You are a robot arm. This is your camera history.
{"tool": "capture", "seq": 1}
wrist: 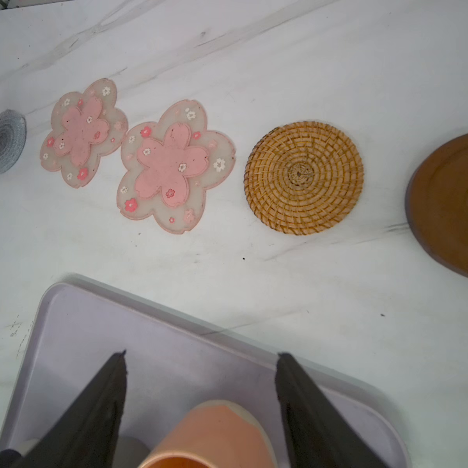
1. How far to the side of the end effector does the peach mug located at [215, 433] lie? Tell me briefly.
Maybe 1.0 centimetres to the right.
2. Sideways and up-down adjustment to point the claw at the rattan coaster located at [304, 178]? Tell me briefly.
The offset is 9.8 centimetres to the right and 1.3 centimetres up.
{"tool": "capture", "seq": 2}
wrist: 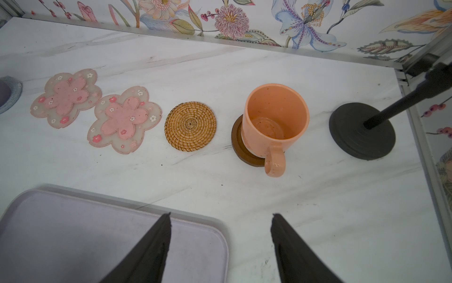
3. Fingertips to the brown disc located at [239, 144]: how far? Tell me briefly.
About 21.3 centimetres from the brown disc located at [239, 144].
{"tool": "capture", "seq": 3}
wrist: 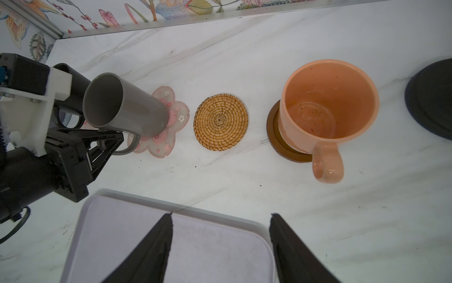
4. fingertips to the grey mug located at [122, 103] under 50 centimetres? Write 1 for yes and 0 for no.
1
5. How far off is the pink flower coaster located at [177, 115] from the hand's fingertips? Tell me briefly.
It's 27.2 centimetres.
